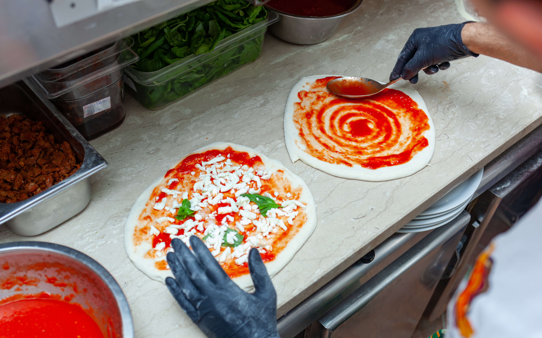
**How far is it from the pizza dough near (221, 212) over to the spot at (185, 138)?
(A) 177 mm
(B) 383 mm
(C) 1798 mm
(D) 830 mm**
A

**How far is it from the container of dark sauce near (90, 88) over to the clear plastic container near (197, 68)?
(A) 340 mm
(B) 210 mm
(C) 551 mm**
B

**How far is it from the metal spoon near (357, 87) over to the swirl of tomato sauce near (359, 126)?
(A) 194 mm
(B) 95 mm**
B

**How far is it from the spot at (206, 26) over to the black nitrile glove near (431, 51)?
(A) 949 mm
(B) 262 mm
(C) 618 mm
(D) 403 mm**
D

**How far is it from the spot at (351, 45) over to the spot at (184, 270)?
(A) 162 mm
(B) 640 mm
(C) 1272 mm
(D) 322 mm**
B

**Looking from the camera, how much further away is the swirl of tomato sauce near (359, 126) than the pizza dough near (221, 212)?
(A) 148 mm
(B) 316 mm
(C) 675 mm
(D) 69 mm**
A

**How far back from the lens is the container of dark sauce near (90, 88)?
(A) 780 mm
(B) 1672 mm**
A

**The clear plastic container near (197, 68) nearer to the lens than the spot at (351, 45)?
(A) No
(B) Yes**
B

